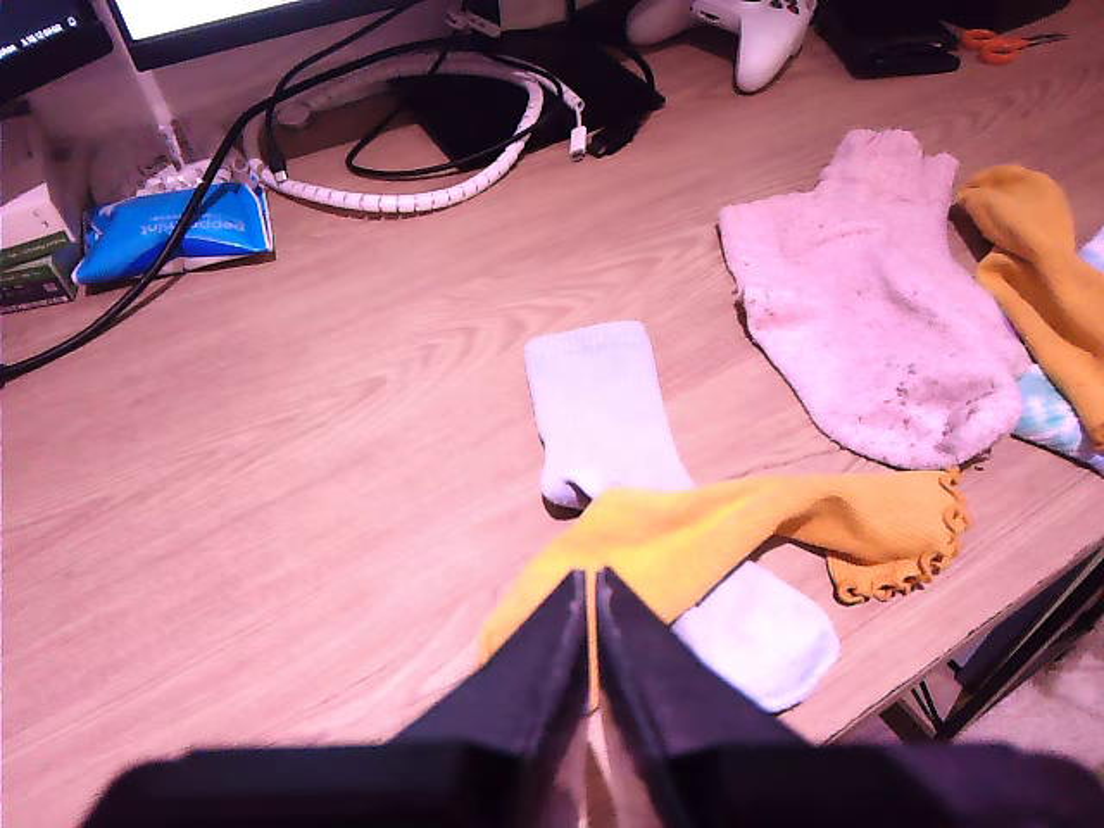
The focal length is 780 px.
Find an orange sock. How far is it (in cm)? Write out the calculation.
Position in the image: (725, 526)
Opposite edges: (516, 581), (967, 508)
Apparent size = sqrt((967 - 516)^2 + (581 - 508)^2) = 457 px
True size: about 20.0 cm
Depth = focal length * true size / apparent size = 780 * 20.0 / 457 = 34.1 cm
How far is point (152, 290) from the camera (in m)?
0.501
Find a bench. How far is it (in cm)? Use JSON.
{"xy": [295, 520], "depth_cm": 37.7}
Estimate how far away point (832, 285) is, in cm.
44.1
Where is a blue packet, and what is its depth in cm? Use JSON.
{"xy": [164, 233], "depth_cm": 49.2}
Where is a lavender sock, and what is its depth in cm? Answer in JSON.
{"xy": [604, 423], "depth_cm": 40.9}
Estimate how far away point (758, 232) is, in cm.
48.9
